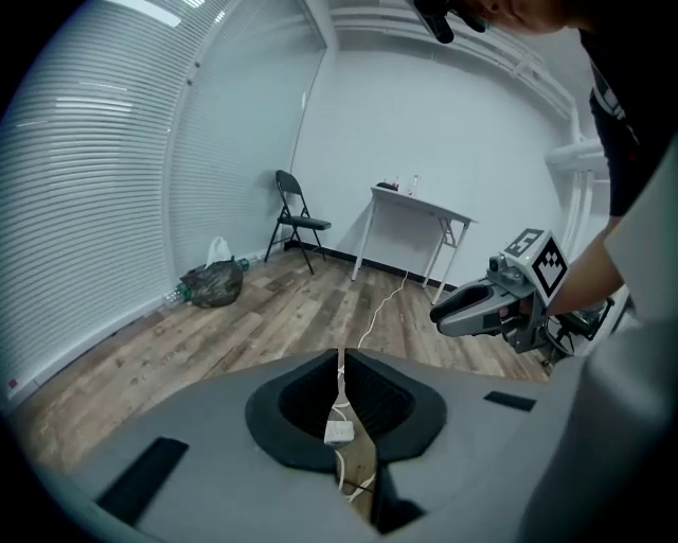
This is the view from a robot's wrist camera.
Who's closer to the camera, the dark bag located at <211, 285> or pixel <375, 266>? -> The dark bag located at <211, 285>, it seems.
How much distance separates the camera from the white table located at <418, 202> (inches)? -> It's roughly 40 inches from the lens.
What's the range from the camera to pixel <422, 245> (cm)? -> Close to 160 centimetres.
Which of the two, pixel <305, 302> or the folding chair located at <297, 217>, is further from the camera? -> Probably the folding chair located at <297, 217>.
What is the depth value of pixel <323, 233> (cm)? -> About 180 centimetres.
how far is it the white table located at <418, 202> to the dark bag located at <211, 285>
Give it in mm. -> I get 1364 millimetres.
